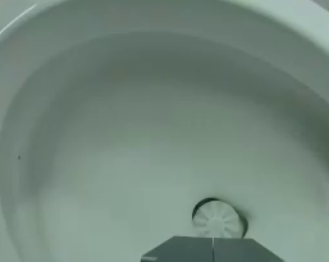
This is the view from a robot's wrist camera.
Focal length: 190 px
Comparing point (127, 146) with the toilet brush near (214, 219), the nearer to the camera is point (127, 146).
Comparing point (279, 38) with point (142, 164), the nearer to the camera is point (279, 38).
Comparing point (290, 241) with point (189, 32), the nearer to the camera is point (189, 32).
The estimated depth of point (226, 86) from the camera is 0.189 metres.
In camera coordinates, point (310, 242) has a depth of 0.181 metres.
A straight line from the toilet brush near (214, 219) to point (226, 86) would be 0.210 metres long.
